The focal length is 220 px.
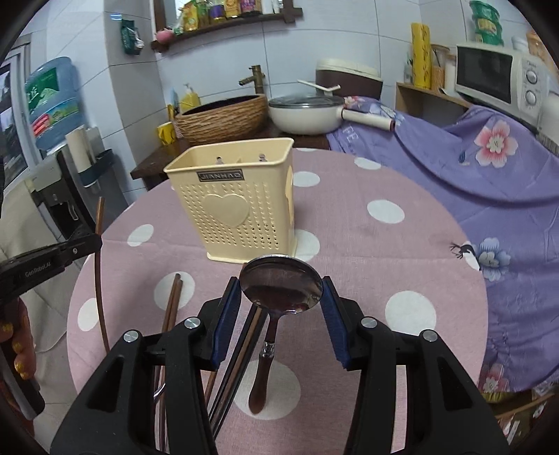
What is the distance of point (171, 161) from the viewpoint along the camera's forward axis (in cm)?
70.9

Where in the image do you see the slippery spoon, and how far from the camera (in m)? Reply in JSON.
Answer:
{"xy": [281, 289], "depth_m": 0.114}

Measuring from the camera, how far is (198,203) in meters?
0.241

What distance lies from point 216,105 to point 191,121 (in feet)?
1.053

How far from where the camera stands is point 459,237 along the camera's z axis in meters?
0.279

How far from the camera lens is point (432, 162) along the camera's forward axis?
50.2 cm

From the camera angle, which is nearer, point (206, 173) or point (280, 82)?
point (206, 173)

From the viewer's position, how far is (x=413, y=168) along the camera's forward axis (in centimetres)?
55.2

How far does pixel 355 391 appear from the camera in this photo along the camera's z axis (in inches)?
6.11

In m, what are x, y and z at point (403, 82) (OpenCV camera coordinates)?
(0.685, -0.794, 0.842)

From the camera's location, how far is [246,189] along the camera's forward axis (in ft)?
0.700

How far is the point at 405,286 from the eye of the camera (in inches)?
9.35

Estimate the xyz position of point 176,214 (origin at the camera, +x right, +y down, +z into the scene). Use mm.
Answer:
(-219, -26, 425)

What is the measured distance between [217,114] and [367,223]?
592 mm

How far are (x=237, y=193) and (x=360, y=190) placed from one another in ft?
0.936

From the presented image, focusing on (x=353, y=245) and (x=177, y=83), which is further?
(x=177, y=83)

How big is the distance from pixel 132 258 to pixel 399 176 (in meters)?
0.598

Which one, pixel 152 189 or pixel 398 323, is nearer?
pixel 398 323
